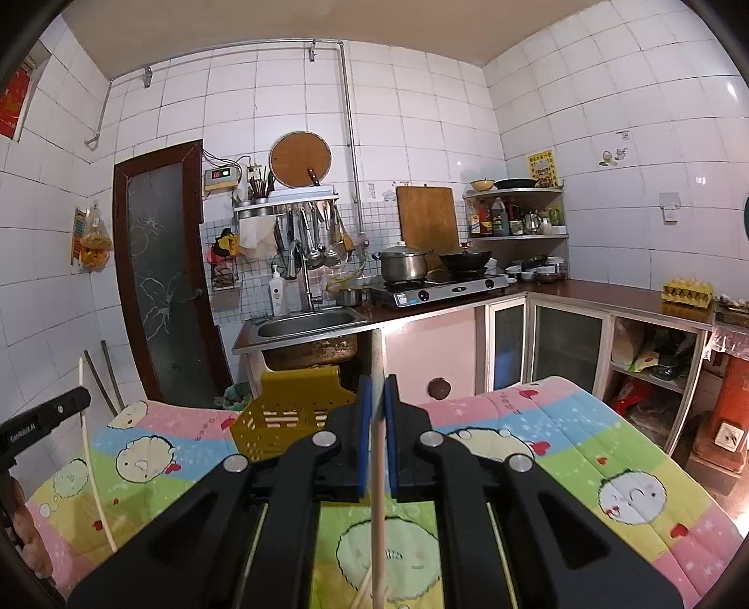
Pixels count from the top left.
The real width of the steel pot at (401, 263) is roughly 0.23m.
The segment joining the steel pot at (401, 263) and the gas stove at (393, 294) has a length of 0.20m.
